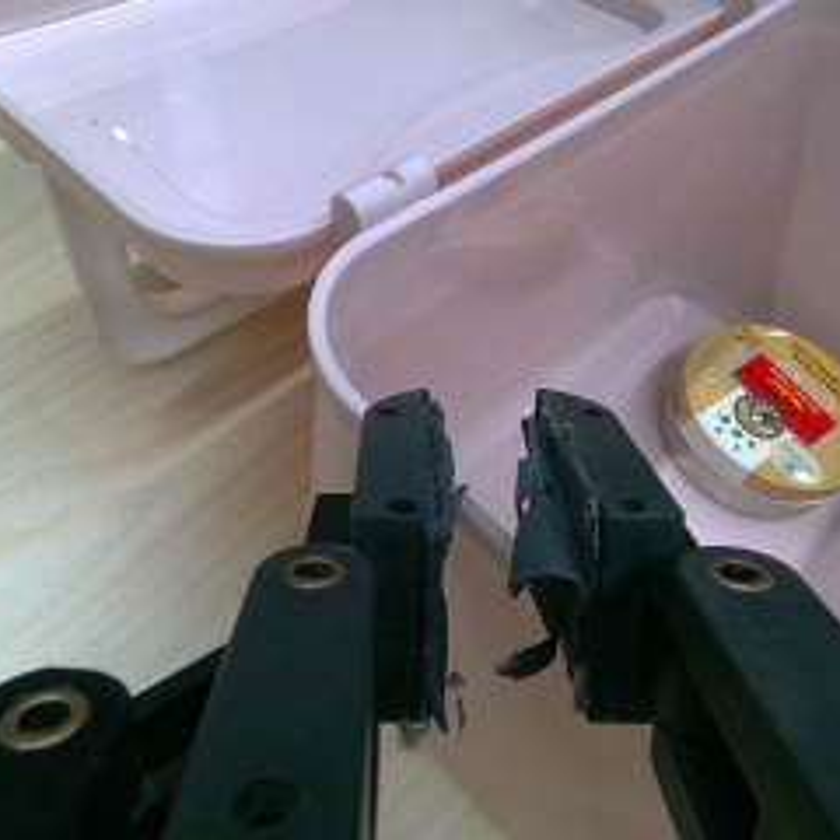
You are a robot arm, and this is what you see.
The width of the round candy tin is 3 inches.
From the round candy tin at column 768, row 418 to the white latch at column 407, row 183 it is 7 inches.
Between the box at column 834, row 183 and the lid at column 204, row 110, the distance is 8 inches.
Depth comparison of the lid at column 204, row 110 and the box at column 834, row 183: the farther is the box.
